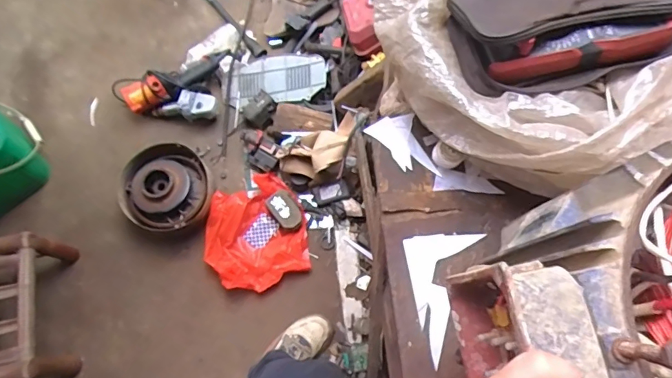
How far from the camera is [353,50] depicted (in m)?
1.327

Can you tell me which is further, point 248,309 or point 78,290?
point 78,290

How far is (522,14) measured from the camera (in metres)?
0.435

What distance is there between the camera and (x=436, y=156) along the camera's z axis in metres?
0.568

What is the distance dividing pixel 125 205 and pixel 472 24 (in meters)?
1.133

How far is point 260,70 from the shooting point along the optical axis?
1.429m

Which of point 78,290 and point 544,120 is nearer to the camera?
point 544,120

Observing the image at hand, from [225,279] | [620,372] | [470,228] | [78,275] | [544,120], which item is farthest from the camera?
[78,275]

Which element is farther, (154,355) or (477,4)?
(154,355)

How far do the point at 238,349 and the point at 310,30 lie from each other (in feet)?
3.219

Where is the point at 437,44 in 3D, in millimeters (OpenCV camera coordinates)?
(106, -152, 485)

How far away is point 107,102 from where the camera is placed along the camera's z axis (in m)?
1.364

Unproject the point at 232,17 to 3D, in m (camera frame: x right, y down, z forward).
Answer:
(-0.325, -0.538, 1.448)

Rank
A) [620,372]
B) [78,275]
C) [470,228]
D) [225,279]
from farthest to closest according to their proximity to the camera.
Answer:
[78,275]
[225,279]
[470,228]
[620,372]

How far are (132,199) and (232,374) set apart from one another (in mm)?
562

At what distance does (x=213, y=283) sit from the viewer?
1.334 metres

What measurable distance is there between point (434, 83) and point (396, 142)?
0.372ft

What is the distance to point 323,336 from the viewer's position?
1269 millimetres

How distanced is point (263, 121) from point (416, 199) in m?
0.925

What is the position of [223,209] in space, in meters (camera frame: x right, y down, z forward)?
(-0.320, 0.058, 1.317)

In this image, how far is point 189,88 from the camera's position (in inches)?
53.50

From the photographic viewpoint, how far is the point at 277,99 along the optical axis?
137.7 cm

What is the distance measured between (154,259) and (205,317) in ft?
0.761
